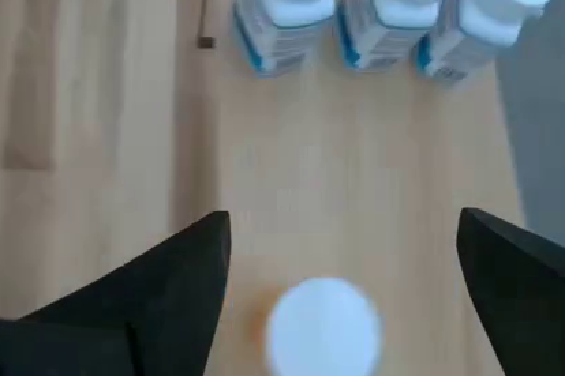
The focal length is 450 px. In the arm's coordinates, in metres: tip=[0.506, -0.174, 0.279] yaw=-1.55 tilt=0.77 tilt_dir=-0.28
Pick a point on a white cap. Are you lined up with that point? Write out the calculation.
White cap: pixel (324, 326)
Where the gripper would land if it went straight down: (249, 279)
Gap right in the image ≈ 0.018 m
Gap up in the image ≈ -0.022 m
Image right, in the arm's axes = (cos(yaw), sin(yaw)) = (cos(-1.55), sin(-1.55)) = (0.021, -1.000)
Image up, in the arm's axes = (-sin(yaw), cos(yaw)) = (1.000, 0.021)
Move = gap right × image right + gap up × image up = 0.018 × (0.021, -1.000) + (-0.022) × (1.000, 0.021) = (-0.022, -0.018) m
New position = tip + move = (0.506, -0.174) + (-0.022, -0.018) = (0.484, -0.192) m
Distance to move = √((-0.022)² + (-0.018)²) = 0.028 m
Lined up (within 0.02 m)? 0.028 ≥ 0.02, so no
